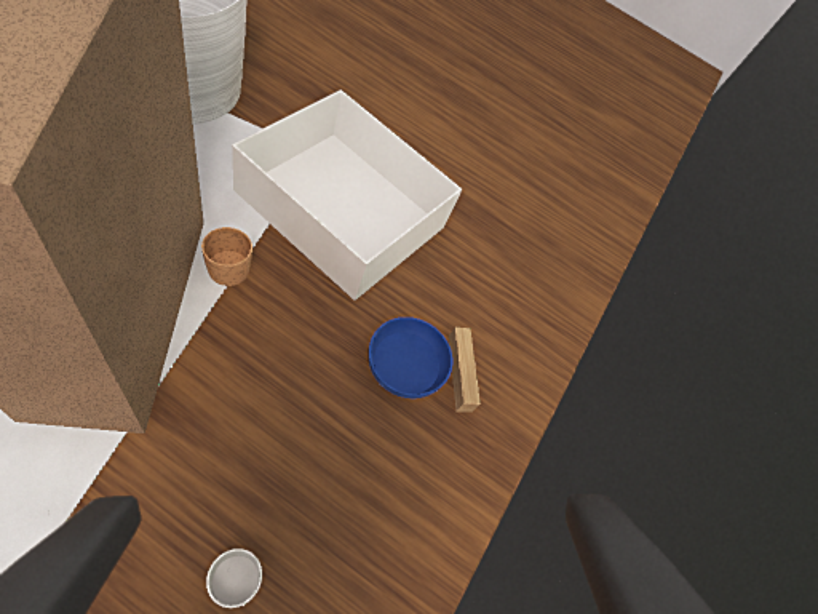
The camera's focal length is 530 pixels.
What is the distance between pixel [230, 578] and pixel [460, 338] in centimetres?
About 23.7 cm
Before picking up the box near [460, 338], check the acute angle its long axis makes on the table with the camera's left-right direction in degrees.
About 87 deg
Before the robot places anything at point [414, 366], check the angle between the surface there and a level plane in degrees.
About 0 deg
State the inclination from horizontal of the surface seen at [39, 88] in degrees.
About 0 deg
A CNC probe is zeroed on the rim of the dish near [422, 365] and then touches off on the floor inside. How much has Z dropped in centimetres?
About 1.5 cm
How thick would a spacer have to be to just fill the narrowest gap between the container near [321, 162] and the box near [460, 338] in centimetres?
About 7.8 cm
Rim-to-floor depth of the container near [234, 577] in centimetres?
About 2.0 cm
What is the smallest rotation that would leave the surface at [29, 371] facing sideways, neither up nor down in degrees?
About 0 deg
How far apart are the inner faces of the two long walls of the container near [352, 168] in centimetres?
About 12.4 cm
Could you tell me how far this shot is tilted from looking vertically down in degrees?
About 34 deg
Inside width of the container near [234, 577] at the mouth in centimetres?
About 2.9 cm
